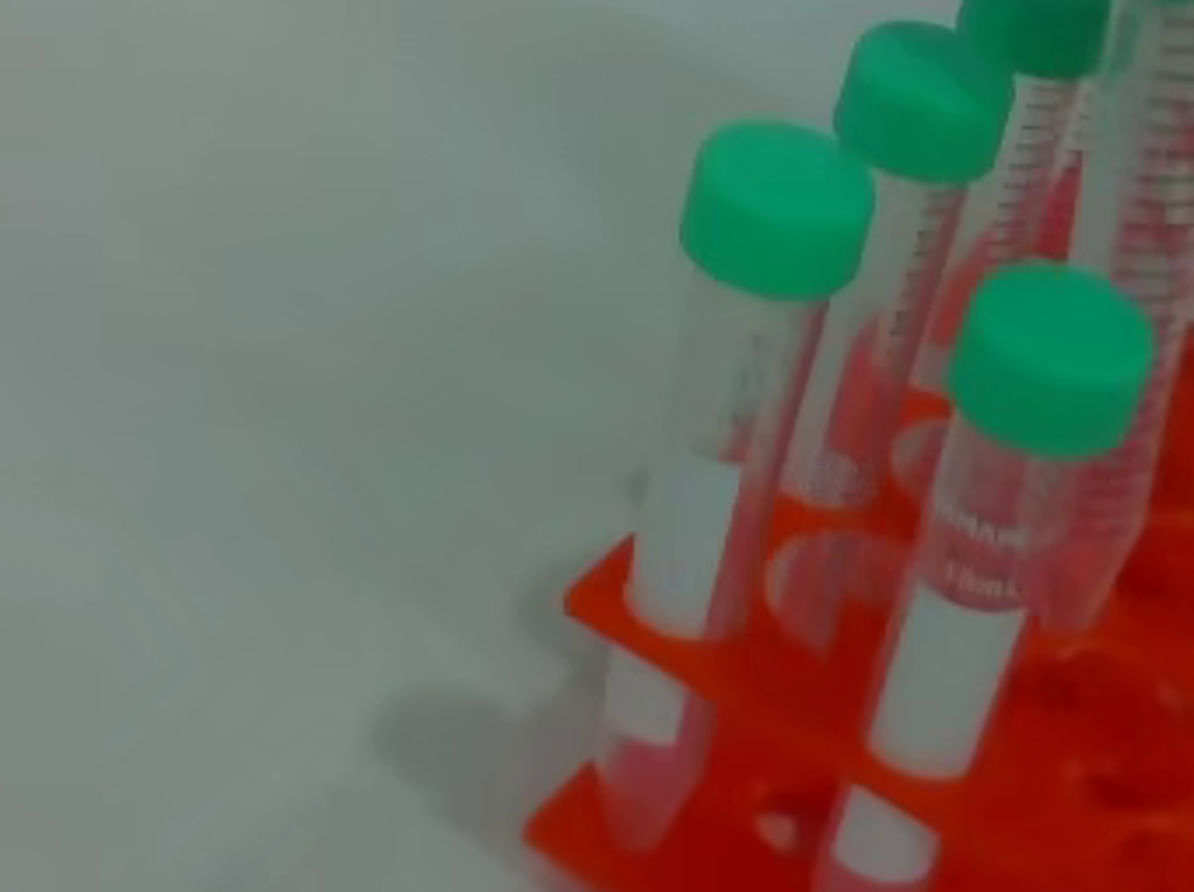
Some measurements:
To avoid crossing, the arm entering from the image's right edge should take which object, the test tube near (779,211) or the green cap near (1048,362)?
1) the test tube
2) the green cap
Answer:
2
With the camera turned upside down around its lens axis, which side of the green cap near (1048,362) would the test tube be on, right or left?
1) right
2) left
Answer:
1
